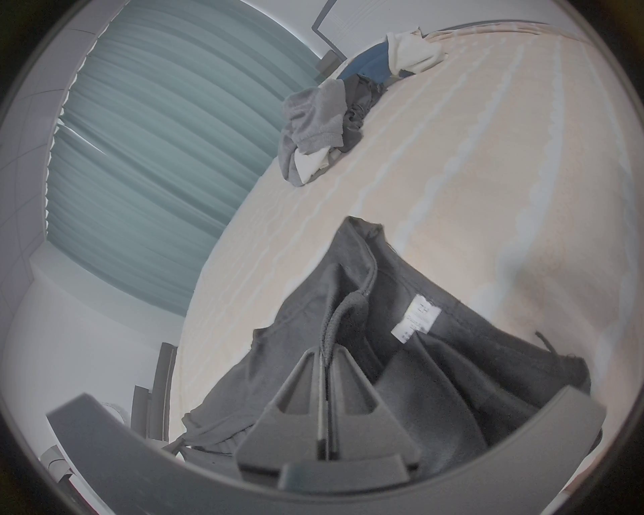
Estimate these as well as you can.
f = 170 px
(1) what is distance of the surface at (x=289, y=279) to the camera
Answer in inches.
Solution: 9.0 in
(2) What's the depth to the surface at (x=254, y=107)? Answer in inches.
Solution: 39.9 in
(3) Depth of the surface at (x=379, y=293) from the viewer? Answer in inches.
Solution: 4.8 in
(4) Out of the surface at (x=361, y=130) and the surface at (x=233, y=194), which one is the farther away?
Solution: The surface at (x=233, y=194)
(5) Which is closest to the camera between the surface at (x=211, y=139) and the surface at (x=447, y=286)?
Solution: The surface at (x=447, y=286)
(6) distance from the surface at (x=379, y=293) to the surface at (x=289, y=279)? Answer in inches.
Solution: 5.3 in
